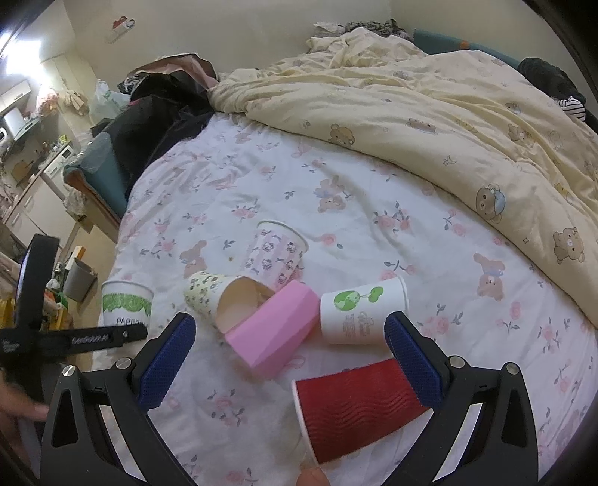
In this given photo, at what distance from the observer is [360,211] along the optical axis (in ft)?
1.072

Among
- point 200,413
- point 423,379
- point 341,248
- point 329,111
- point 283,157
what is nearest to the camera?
point 423,379

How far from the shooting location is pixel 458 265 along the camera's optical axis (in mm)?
230

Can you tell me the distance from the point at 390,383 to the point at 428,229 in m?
0.211

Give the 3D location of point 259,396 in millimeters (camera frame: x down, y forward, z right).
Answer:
(161, 215, -33)

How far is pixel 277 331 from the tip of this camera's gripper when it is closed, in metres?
0.086

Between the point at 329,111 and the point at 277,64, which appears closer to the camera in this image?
the point at 329,111

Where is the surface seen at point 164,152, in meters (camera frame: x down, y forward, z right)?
(-0.312, 0.617, -0.405)

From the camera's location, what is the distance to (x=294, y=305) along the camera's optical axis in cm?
22.0

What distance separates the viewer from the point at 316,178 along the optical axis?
39.6 cm

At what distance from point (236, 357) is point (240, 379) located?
1.11 inches

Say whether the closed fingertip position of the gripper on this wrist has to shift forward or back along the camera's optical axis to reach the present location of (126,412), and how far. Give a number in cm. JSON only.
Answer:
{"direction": "back", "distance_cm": 8.8}

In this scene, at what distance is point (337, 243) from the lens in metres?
0.312

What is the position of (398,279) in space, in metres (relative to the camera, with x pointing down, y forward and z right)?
(0.029, 0.201, 0.103)

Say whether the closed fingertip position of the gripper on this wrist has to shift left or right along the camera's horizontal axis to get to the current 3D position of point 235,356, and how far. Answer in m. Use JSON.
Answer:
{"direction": "left", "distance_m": 0.066}

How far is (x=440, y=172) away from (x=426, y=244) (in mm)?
117

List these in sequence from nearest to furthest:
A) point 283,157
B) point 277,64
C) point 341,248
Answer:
point 341,248 → point 283,157 → point 277,64

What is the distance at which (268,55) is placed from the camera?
101.1 cm

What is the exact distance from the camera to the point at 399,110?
34.3 centimetres

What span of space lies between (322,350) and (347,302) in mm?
67

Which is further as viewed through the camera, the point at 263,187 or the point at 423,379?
the point at 263,187

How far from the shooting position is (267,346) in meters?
0.196

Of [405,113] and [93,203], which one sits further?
[93,203]

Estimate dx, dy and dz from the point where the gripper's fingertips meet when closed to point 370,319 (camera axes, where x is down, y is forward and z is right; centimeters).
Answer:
(2.5, 5.9, 7.0)

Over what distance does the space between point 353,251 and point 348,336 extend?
0.429 feet

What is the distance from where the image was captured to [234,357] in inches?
9.78

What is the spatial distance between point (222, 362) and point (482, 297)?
1.058 ft
